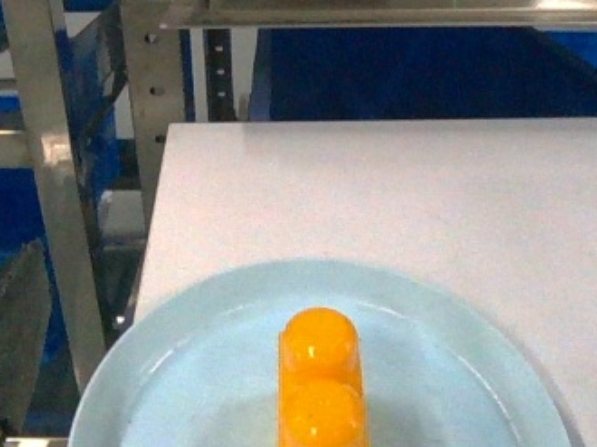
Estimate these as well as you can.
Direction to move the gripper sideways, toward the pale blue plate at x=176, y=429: left.
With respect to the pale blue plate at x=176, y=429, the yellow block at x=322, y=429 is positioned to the right in the frame.
